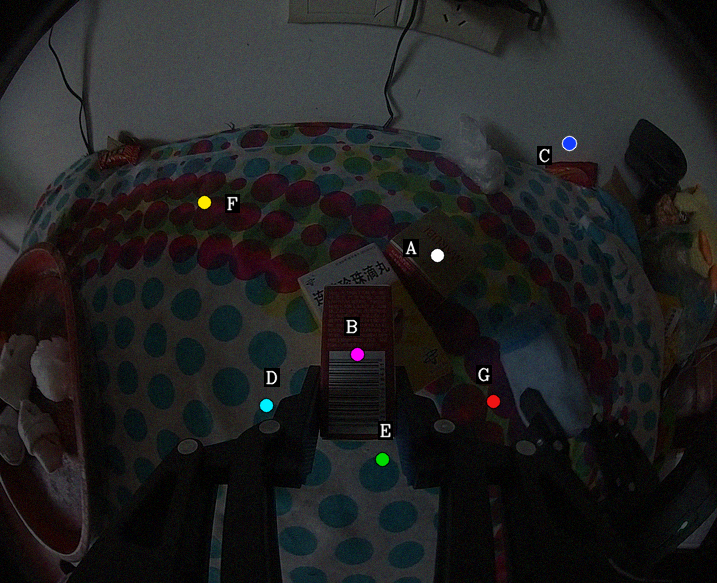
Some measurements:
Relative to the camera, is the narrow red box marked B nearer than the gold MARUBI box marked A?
Yes.
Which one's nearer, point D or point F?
That would be point D.
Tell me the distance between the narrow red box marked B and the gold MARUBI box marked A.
Around 3 inches, point to point.
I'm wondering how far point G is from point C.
It's about 12 inches.
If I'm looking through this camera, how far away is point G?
6 inches from the camera.
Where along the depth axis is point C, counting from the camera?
About 8 inches from the camera.
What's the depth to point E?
It's 6 inches away.
